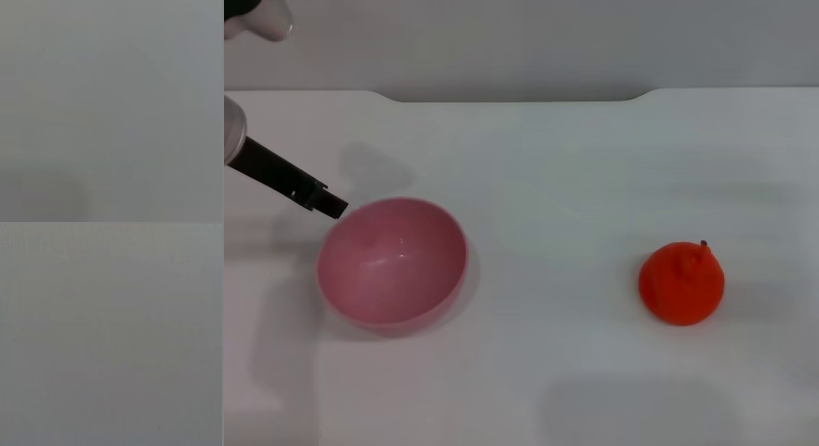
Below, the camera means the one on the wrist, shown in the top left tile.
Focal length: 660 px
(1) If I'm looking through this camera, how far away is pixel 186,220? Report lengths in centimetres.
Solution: approx. 32.4 centimetres
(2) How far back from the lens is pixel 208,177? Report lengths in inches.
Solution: approx. 13.2 inches
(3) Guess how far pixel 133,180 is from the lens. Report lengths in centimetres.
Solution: approx. 33.2 centimetres
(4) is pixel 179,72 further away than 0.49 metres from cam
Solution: no
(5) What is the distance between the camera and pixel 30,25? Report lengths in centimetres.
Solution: approx. 37.5 centimetres
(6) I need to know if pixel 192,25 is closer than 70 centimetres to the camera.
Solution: yes
